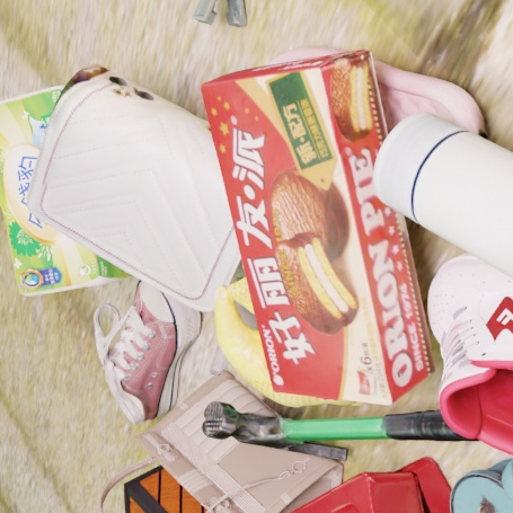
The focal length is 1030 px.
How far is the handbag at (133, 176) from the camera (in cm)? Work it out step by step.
Opposite edges: (38, 156), (239, 267)
Physical size ~ 19.6 cm
Size in the image = sqrt((239 - 38)**2 + (267 - 156)**2) = 230 px
Depth = focal length * physical size / size in the image = 1030 * 19.6 / 230 = 87.8 cm
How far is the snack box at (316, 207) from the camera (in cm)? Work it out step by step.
Opposite edges: (284, 63), (354, 402)
Physical size ~ 24.1 cm
Size in the image = sqrt((354 - 284)**2 + (402 - 63)**2) = 346 px
Depth = focal length * physical size / size in the image = 1030 * 24.1 / 346 = 71.7 cm
